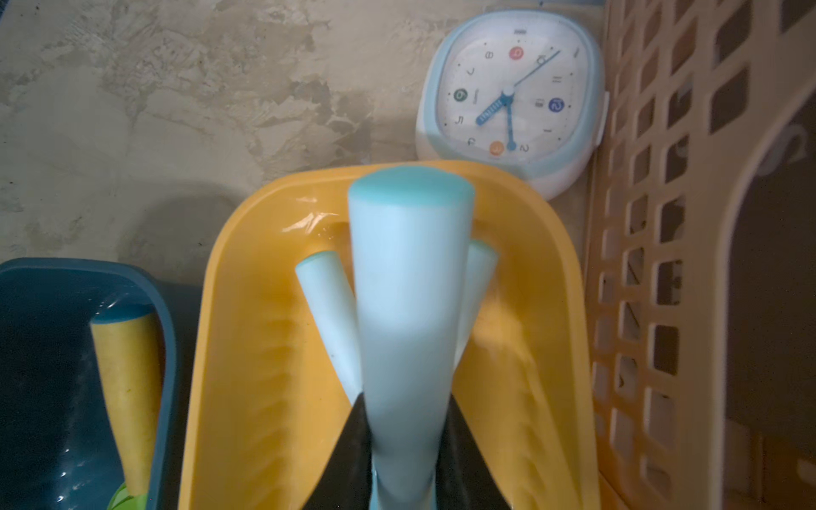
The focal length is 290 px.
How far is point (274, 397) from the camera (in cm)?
16.6
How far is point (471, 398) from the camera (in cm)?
16.5
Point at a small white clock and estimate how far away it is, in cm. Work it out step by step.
Pixel: (514, 105)
Endpoints: (430, 68), (604, 123)
Apparent span = sqrt((604 - 430)^2 + (123 - 68)^2) = 182 px
Actual span ≈ 9.9 cm
Distance = focal length * actual span / apparent span = 290 * 9.9 / 182 = 15.8 cm
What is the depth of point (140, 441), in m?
0.161
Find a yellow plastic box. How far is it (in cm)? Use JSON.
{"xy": [270, 408], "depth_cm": 16.3}
